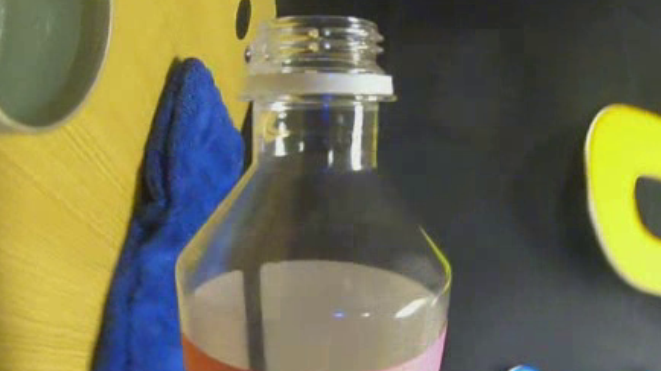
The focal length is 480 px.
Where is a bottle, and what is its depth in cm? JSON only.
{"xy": [314, 275], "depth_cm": 8.8}
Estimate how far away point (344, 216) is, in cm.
9.3
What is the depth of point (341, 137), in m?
0.10
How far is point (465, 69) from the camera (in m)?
0.60
